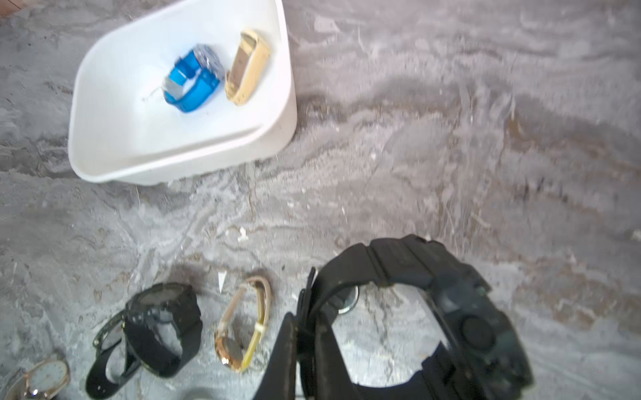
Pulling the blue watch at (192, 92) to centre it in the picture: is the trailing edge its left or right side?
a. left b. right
a
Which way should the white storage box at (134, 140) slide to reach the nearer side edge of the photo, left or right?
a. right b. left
b
